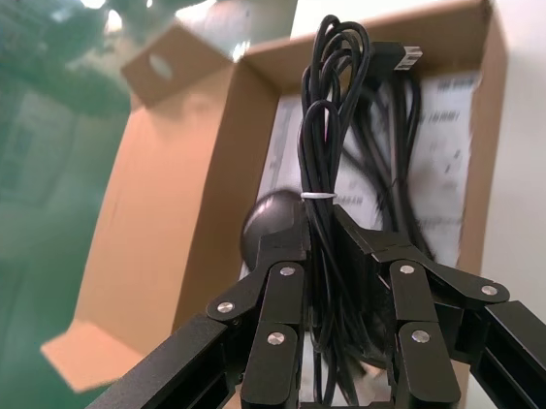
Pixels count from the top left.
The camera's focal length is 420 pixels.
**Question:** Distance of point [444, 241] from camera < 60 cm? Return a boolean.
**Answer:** True

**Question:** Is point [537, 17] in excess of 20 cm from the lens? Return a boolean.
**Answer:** True

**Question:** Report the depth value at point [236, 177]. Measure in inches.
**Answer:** Estimated at 12.9 in.

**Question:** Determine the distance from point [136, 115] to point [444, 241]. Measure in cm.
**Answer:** Looks like 37.3 cm.

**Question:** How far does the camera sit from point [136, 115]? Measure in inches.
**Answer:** Maybe 19.0 in.

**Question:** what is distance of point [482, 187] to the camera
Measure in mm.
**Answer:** 219 mm.

